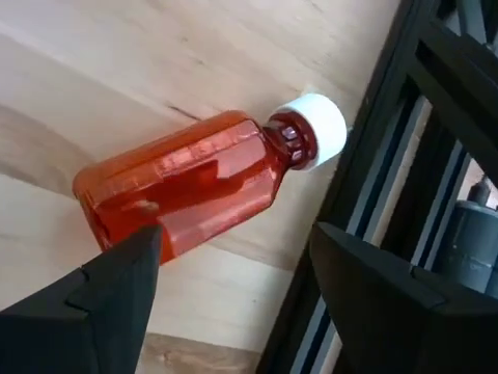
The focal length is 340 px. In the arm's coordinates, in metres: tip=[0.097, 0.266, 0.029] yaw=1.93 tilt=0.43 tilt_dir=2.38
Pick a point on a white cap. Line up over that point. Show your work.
White cap: at (312, 105)
Spot straight below the gripper: (215, 224)
Error right in the image ≈ 0.047 m
Error up in the image ≈ 0.046 m
Image right, in the arm's axes = (cos(yaw), sin(yaw)) = (cos(1.93), sin(1.93)) = (-0.352, 0.936)
Image up, in the arm's axes = (-sin(yaw), cos(yaw)) = (-0.936, -0.352)
Move = error right × image right + error up × image up = 0.047 × (-0.352, 0.936) + 0.046 × (-0.936, -0.352) = (-0.060, 0.028) m
Target = tip + move = (0.097, 0.266) + (-0.060, 0.028) = (0.037, 0.294) m
Distance to move = √((-0.060)² + 0.028²) = 0.066 m
Already lined up (within 0.02 m)? 0.066 ≥ 0.02, so no
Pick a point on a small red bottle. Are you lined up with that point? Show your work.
Small red bottle: at (195, 182)
Spot straight below the gripper: (215, 224)
Error right in the image ≈ -0.009 m
Error up in the image ≈ 0.017 m
Image right, in the arm's axes = (cos(yaw), sin(yaw)) = (cos(1.93), sin(1.93)) = (-0.352, 0.936)
Image up, in the arm's axes = (-sin(yaw), cos(yaw)) = (-0.936, -0.352)
Move = error right × image right + error up × image up = -0.009 × (-0.352, 0.936) + 0.017 × (-0.936, -0.352) = (-0.013, -0.014) m
Target = tip + move = (0.097, 0.266) + (-0.013, -0.014) = (0.084, 0.252) m
Distance to move = √((-0.013)² + (-0.014)²) = 0.019 m
Lined up (within 0.02 m)? 0.019 < 0.02, so yes
